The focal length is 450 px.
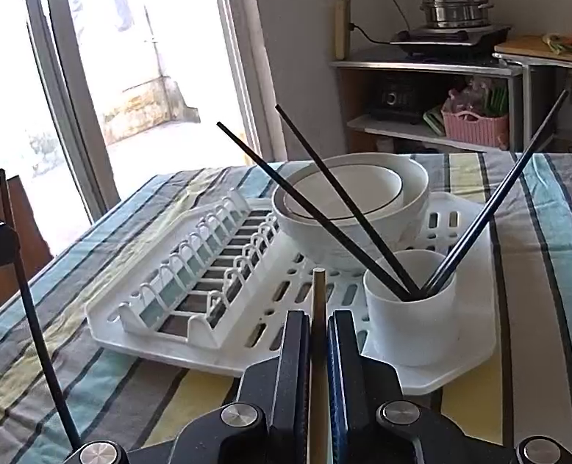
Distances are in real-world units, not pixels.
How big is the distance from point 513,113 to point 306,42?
761 millimetres

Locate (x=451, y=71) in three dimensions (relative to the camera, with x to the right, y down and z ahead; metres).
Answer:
(0.507, -0.494, 1.269)

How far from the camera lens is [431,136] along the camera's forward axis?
1.48 metres

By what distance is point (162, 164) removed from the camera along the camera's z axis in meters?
2.76

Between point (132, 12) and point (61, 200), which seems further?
point (132, 12)

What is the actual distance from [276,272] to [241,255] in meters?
0.06

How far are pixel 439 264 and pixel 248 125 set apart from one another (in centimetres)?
138.7

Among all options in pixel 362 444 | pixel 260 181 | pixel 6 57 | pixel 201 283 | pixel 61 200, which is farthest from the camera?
pixel 61 200

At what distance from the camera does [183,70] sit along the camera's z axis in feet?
8.29

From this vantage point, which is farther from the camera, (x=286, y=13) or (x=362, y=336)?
(x=286, y=13)

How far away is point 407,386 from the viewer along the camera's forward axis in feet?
0.95

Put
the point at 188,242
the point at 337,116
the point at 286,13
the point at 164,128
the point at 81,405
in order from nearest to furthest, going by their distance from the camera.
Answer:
the point at 81,405 < the point at 188,242 < the point at 286,13 < the point at 337,116 < the point at 164,128

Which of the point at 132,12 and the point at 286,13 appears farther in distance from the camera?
the point at 132,12

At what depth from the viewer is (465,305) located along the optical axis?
34.5 cm

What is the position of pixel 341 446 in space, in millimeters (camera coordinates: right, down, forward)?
(10, 39, 75)

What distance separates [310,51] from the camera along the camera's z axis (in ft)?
5.06

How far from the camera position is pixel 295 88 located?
1.56 m

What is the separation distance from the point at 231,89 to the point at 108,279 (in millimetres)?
1209

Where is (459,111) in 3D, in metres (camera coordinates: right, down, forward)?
(0.560, -0.386, 1.350)

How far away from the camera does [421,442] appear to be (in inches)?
2.73

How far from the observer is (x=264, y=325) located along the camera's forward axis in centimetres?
39.9

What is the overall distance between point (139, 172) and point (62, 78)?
151.5 centimetres

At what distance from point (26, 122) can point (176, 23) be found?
5.252 ft
